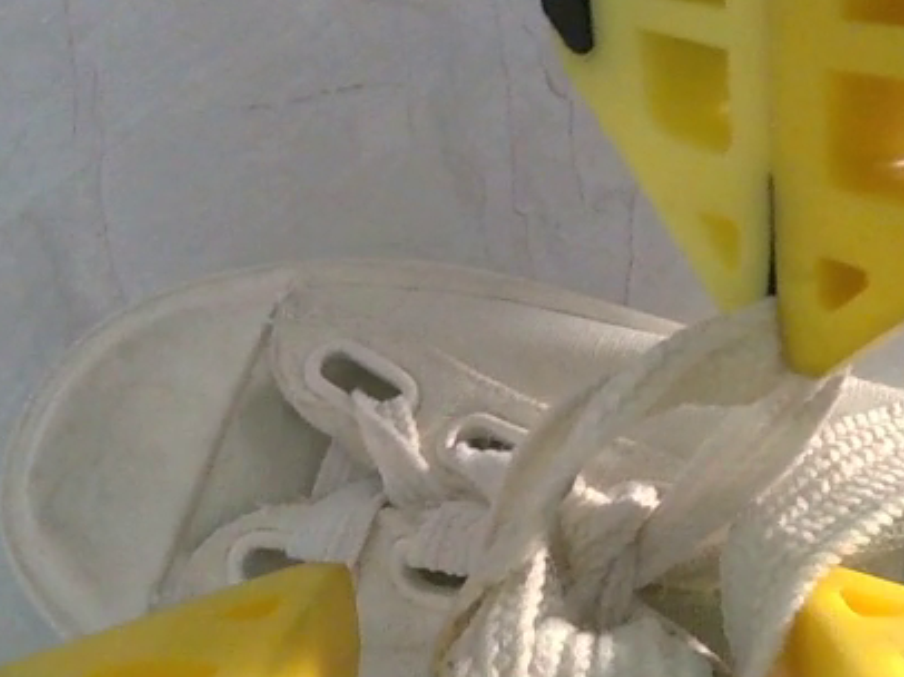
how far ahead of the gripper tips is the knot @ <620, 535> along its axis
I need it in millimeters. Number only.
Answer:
6
